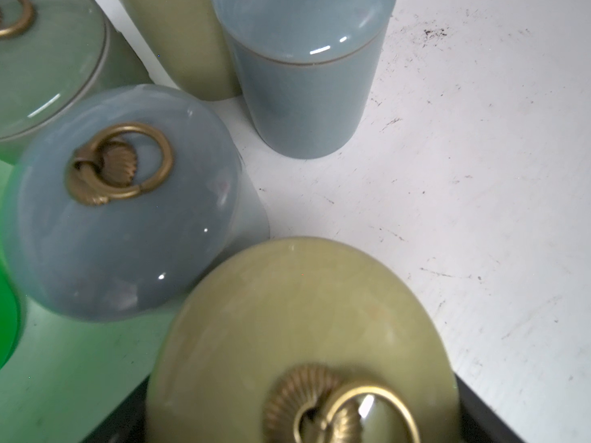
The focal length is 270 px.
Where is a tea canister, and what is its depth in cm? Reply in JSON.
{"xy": [133, 205], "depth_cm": 7.8}
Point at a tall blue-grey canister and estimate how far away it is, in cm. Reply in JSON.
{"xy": [305, 27], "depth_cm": 10.2}
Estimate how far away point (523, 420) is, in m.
0.139
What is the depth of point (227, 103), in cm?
20.1
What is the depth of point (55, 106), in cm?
10.3
